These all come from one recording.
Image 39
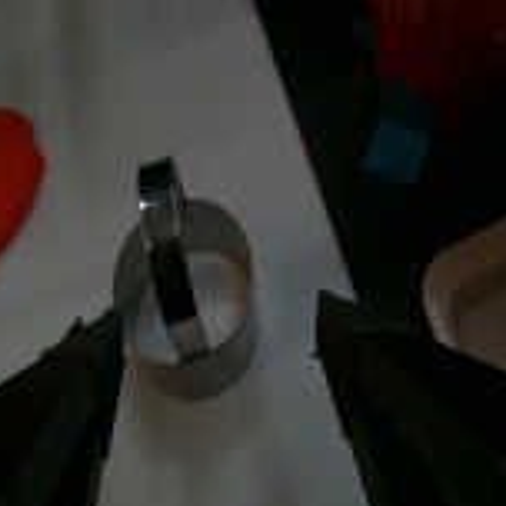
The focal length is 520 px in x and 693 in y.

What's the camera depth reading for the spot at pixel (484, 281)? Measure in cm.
Around 22.3 cm.

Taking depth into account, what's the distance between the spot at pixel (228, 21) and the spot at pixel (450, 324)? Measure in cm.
Around 17.3 cm.

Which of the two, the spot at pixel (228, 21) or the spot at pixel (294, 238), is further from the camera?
The spot at pixel (228, 21).

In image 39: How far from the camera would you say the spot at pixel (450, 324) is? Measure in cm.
Around 21.4 cm.

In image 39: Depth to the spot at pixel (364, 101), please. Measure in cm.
Around 26.9 cm.

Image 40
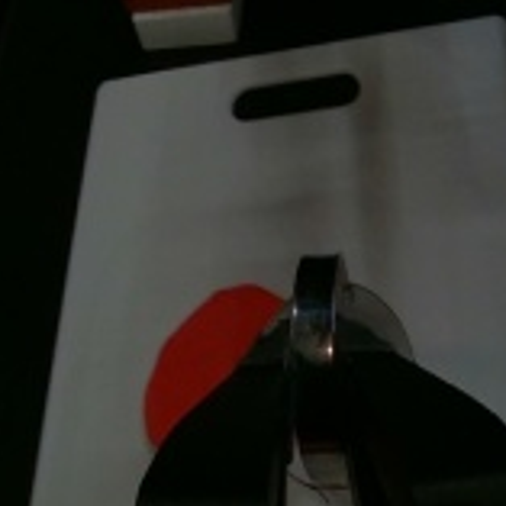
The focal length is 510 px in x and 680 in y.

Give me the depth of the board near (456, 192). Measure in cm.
Around 27.0 cm.

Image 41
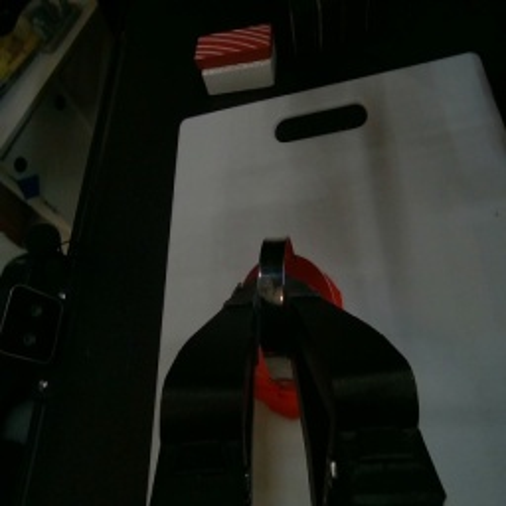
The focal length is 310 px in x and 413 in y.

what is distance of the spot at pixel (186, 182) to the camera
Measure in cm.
Around 29.1 cm.

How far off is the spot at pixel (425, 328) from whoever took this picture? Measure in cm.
Around 19.9 cm.

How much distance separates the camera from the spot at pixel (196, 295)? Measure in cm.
Around 24.7 cm.

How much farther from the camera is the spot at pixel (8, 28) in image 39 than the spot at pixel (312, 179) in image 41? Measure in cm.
6.0 cm.

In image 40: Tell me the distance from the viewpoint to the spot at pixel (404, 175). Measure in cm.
Around 28.1 cm.

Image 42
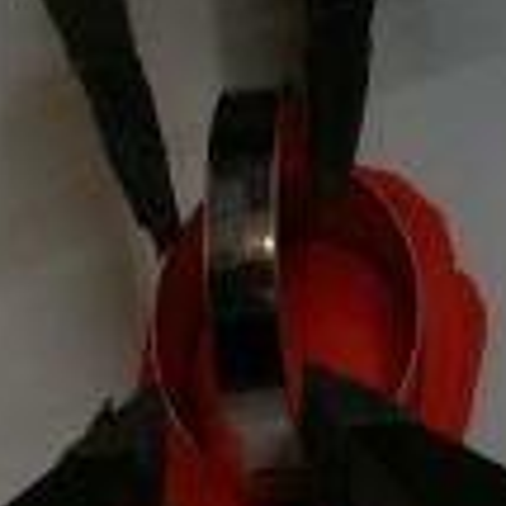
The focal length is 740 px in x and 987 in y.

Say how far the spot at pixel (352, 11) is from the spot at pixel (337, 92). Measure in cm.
Around 1.2 cm.

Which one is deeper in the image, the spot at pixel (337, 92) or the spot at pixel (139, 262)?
The spot at pixel (139, 262).

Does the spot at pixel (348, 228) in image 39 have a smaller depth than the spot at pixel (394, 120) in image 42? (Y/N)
N.

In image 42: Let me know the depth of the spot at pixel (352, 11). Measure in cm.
Around 14.7 cm.

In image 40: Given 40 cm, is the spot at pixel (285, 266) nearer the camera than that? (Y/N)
Y.

